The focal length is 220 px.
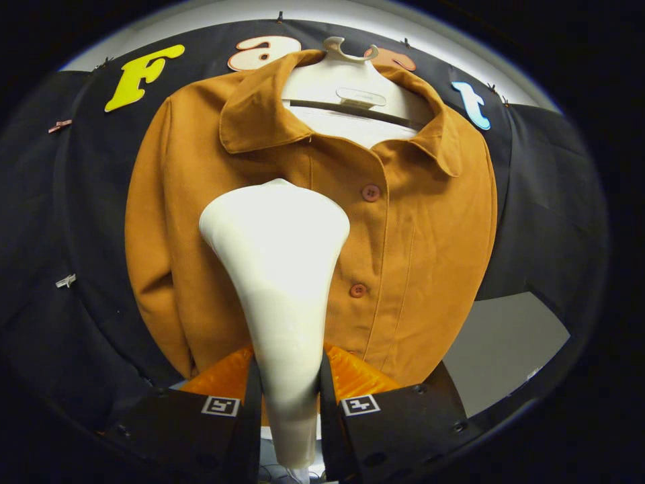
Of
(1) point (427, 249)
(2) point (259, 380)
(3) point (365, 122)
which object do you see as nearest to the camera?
(2) point (259, 380)

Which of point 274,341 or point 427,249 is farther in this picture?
point 427,249

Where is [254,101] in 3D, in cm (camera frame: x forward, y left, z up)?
(12.7, 4.5, 12.2)

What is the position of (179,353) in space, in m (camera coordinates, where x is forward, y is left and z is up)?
(0.188, 0.165, -0.153)

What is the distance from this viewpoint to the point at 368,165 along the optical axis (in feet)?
0.523

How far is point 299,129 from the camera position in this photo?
5.34 inches

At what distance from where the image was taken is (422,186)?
0.185 metres

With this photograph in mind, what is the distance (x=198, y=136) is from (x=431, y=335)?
1.129 ft

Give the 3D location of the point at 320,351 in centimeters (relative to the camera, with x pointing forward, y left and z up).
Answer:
(10.7, -0.1, -6.9)

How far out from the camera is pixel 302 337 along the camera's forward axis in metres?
0.101

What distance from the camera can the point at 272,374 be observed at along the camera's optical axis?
0.092 metres

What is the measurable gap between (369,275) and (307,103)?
0.193 metres

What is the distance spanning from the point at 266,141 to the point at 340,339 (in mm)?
220

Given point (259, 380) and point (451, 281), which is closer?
point (259, 380)

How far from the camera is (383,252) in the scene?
19.0cm

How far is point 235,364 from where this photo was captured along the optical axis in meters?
0.097

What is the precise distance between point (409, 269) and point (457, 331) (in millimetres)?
148

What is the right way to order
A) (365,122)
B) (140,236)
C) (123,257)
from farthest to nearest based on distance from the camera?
(123,257)
(365,122)
(140,236)

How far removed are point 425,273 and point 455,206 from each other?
0.086 meters

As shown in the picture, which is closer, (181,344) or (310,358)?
(310,358)

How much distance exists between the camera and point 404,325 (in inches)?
8.61

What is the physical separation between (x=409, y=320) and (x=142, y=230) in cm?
28.8

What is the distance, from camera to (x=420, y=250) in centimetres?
20.1
